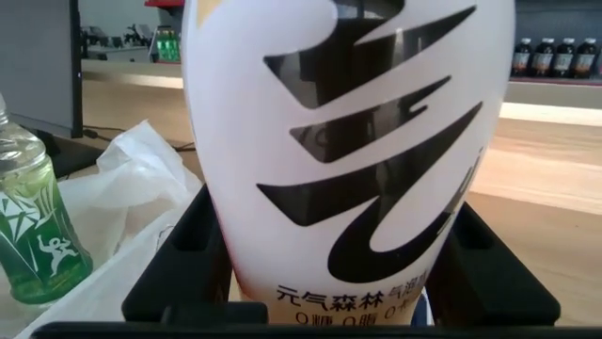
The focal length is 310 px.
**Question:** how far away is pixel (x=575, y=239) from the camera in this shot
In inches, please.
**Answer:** Around 15.4 in

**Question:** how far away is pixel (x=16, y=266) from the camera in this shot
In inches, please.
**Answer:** Around 10.9 in

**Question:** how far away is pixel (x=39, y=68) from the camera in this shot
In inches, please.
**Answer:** Around 19.1 in

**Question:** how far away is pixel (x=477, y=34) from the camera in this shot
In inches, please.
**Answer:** Around 1.9 in

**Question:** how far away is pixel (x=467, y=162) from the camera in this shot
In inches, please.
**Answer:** Around 2.4 in

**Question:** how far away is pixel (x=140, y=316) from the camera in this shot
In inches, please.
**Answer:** Around 2.5 in

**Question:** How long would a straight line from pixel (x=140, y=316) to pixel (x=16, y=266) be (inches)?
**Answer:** Around 12.4 in

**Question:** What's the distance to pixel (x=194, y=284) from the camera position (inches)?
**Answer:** Around 2.7 in

